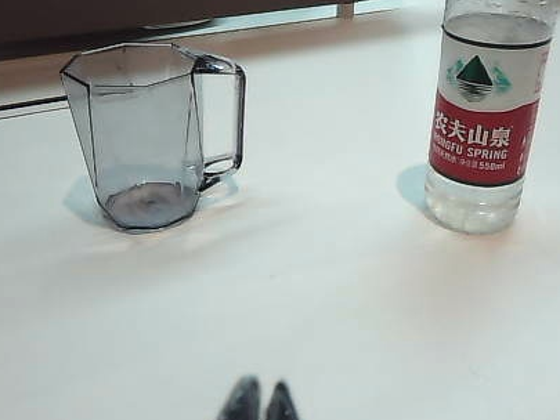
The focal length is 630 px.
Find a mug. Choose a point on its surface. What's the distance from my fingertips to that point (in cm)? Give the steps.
Where the fingertips would meet: pixel (264, 406), depth ≈ 9.5 cm
Mug: pixel (143, 140), depth ≈ 37.5 cm
Forward = object depth − fingertip depth = 37.5 − 9.5 = 28.0 cm
Right of the fingertips ≈ -10.0 cm
Down from the fingertips ≈ -4.7 cm
Distance = √(forward² + right² + down²) = √(28.0² + (-10.0)² + (-4.7)²) = 30.1 cm
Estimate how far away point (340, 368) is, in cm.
31.1
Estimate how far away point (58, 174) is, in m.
0.47
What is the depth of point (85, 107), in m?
0.36
